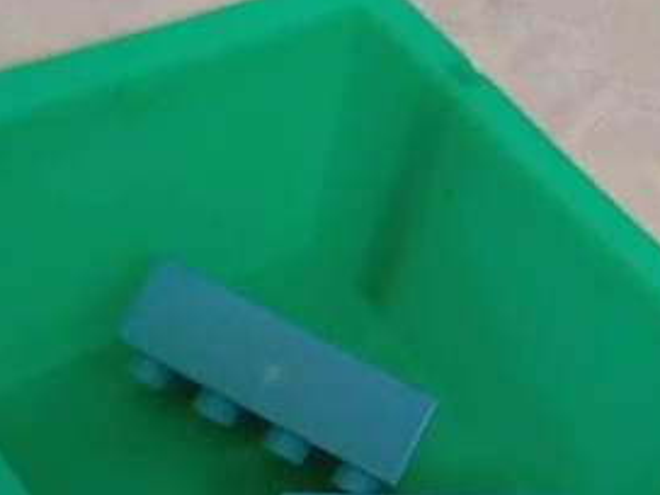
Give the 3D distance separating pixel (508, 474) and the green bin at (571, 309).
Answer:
2.0 inches.
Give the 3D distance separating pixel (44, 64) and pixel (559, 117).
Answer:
7.1 inches.
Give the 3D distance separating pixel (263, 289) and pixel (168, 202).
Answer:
1.7 inches.
